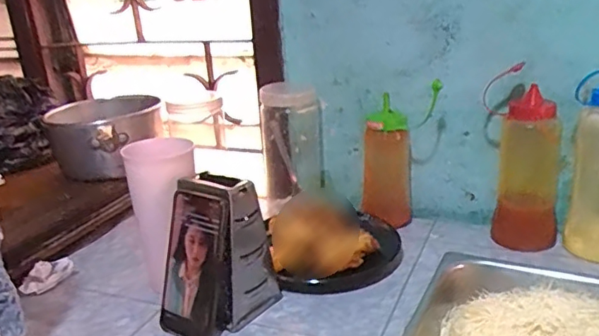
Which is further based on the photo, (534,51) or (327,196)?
(327,196)

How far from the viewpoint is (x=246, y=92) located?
3.340 ft

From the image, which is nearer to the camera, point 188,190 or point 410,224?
point 188,190

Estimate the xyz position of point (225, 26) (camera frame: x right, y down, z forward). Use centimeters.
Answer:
(-14.5, -27.9, 107.2)

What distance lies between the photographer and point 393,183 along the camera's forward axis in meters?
0.829

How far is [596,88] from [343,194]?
1.367 feet

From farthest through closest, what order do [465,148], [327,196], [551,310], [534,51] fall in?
[327,196] > [465,148] > [534,51] > [551,310]

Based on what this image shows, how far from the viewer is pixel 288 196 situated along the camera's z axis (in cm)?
92.7

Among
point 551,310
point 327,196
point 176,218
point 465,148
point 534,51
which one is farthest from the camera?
point 327,196

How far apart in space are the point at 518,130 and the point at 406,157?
0.163 metres

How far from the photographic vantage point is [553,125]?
71.3 cm

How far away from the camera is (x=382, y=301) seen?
2.158 feet

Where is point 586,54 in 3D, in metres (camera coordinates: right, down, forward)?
(0.369, -0.147, 0.700)

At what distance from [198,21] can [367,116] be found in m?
0.418

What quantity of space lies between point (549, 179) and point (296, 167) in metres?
0.381

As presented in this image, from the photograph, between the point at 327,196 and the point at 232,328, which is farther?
the point at 327,196

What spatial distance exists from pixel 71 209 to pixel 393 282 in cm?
48.3

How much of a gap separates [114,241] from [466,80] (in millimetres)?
584

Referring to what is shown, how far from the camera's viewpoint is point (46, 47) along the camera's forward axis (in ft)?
3.535

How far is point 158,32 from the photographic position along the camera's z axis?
1052mm

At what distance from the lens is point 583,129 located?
693 mm

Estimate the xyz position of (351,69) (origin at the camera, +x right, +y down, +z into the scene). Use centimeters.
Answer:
(7.9, -15.0, 82.9)

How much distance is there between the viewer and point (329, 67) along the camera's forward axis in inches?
32.94
